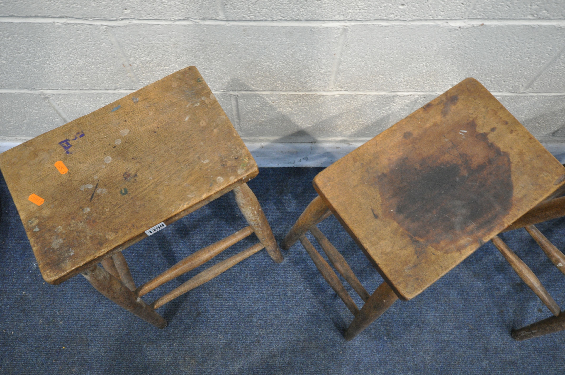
The stool stretcher rail at (194,260) sits 76 cm from the camera.
The z-distance from the camera to the stool leg foot at (122,296) is 64 cm.
The depth at the surface at (188,51) is 70 cm.
The surface at (464,0) has a depth from the camera of 61 cm.
The surface at (527,83) has a depth from the camera of 77 cm.
The vector from the stool stretcher rail at (194,260) to the stool leg foot at (122,296) has a length of 16 cm.
The distance from the camera to the surface at (329,147) is 99 cm.
Measured in 3D, the distance from the surface at (464,0) to the surface at (329,147) is 46 cm.
